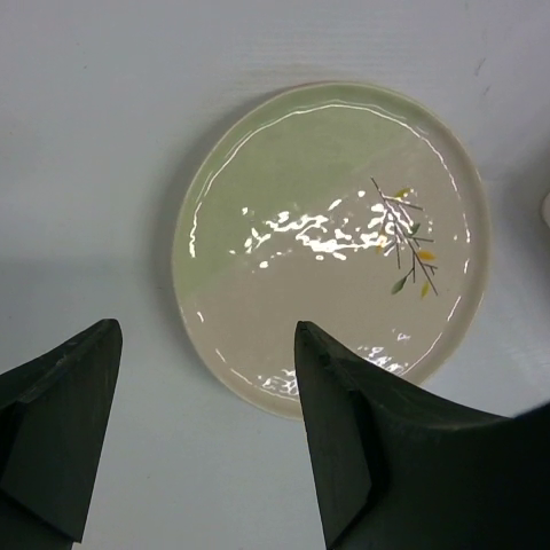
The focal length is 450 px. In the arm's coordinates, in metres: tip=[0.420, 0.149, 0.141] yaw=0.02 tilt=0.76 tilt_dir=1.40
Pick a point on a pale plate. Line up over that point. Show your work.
Pale plate: pixel (332, 212)
Going straight down, the gripper lands at: (178, 282)
Gap right in the picture ~ 0.095 m
Gap up in the picture ~ 0.040 m
Picture right, in the arm's axes = (cos(yaw), sin(yaw)) = (cos(0.02), sin(0.02)) = (1.000, 0.020)
Picture up, in the arm's axes = (-sin(yaw), cos(yaw)) = (-0.020, 1.000)
Move = gap right * picture right + gap up * picture up = 0.095 * (1.000, 0.020) + 0.040 * (-0.020, 1.000) = (0.094, 0.042) m
New position = tip + move = (0.420, 0.149) + (0.094, 0.042) = (0.514, 0.191) m
Distance to move = sqrt(0.094**2 + 0.042**2) = 0.103 m
Lined up to begin with (within 0.02 m)? 0.103 >= 0.02, so no
